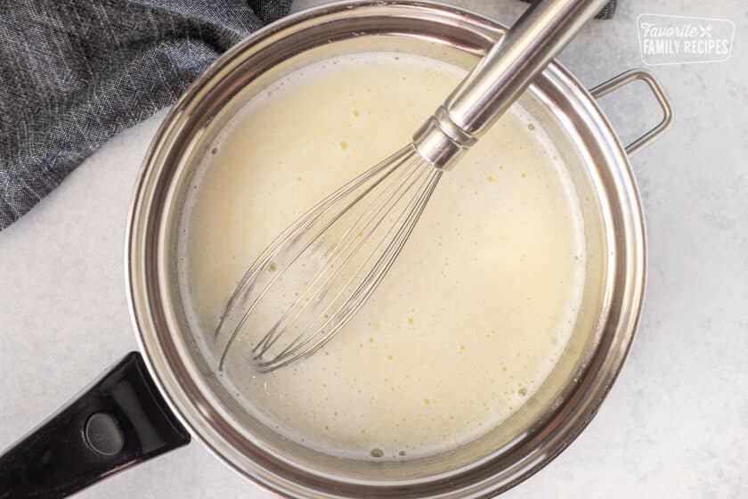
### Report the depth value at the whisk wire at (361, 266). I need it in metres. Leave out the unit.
0.449

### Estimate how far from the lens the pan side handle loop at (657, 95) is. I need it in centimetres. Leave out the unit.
42.7

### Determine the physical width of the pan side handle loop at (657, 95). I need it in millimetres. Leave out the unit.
31

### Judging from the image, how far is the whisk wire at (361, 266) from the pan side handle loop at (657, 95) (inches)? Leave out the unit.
5.7

